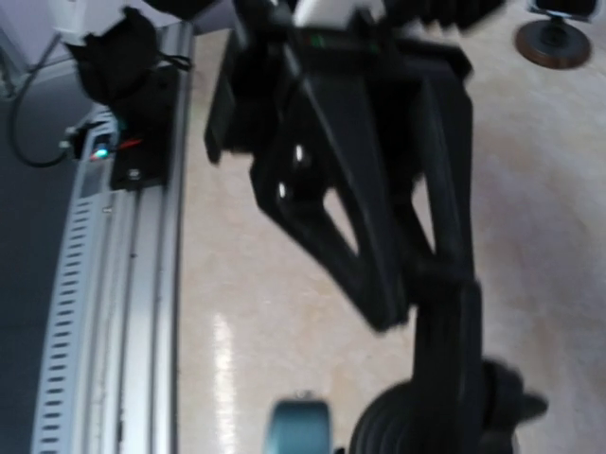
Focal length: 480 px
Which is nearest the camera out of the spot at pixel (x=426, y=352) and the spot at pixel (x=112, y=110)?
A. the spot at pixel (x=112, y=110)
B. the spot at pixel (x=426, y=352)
B
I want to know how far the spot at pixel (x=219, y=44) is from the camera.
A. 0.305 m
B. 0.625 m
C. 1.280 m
B
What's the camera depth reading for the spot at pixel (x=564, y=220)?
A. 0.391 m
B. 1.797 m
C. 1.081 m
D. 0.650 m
A
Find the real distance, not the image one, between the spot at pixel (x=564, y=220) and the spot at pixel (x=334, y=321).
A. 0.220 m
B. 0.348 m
A
